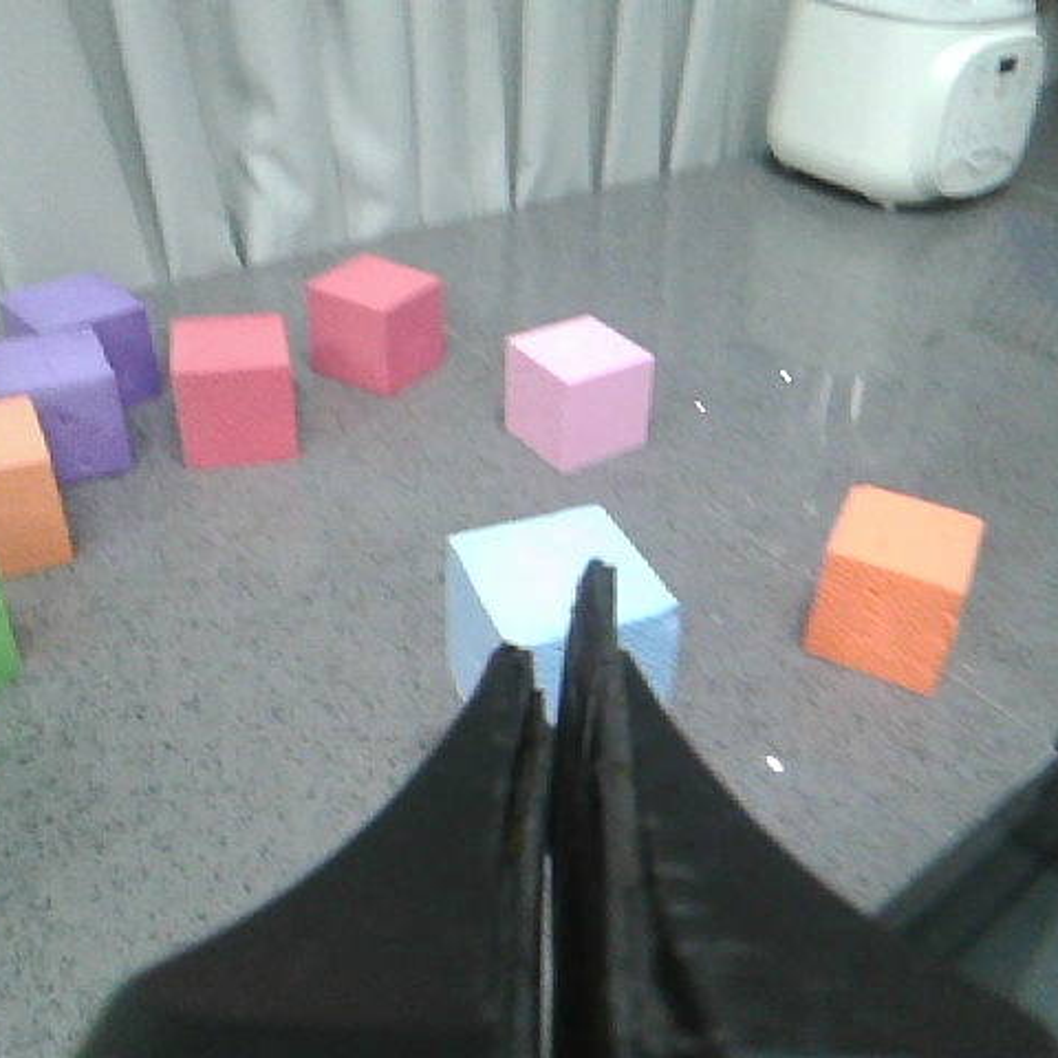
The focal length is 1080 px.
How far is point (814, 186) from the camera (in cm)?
104.9
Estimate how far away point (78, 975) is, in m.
0.353
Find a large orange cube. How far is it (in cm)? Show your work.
Position in the image: (902, 552)
Opposite edges: (868, 670), (918, 499)
Apparent size = √((918 - 868)² + (670 - 499)²) = 178 px
Physical size ≈ 8.1 cm
Depth = focal length × physical size / apparent size = 1080 × 8.1 / 178 = 49.1 cm
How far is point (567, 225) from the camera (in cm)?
92.7
